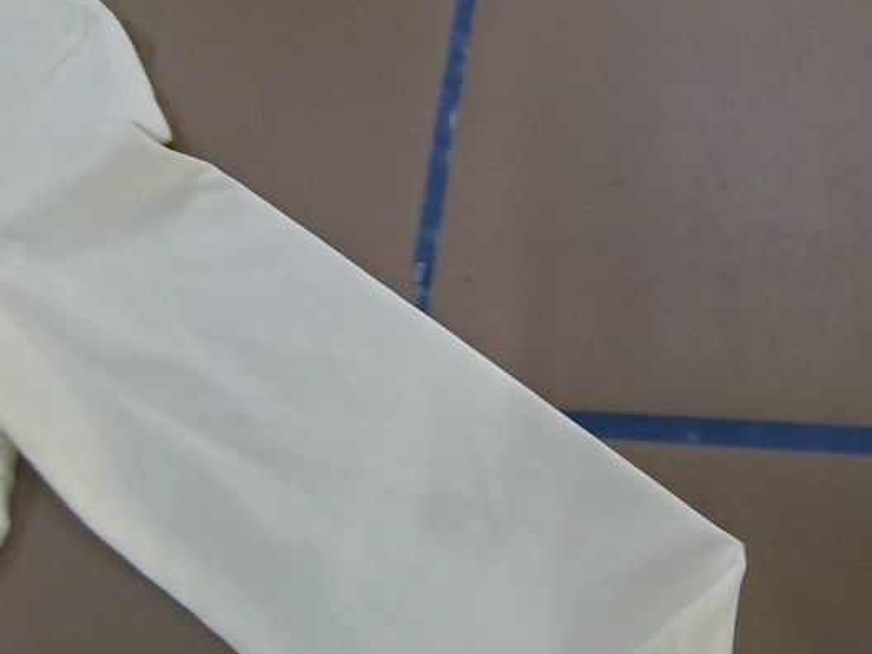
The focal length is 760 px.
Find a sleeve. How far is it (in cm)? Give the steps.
Pixel: (398, 532)
Edges: (196, 613), (437, 326)
Apparent size = √((437 − 196)² + (613 − 326)²) = 375 px
Actual size ≈ 14.2 cm
Depth = focal length × actual size / apparent size = 760 × 14.2 / 375 = 28.8 cm
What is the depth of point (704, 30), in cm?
33.3
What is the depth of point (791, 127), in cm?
30.9
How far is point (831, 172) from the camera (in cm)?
29.9
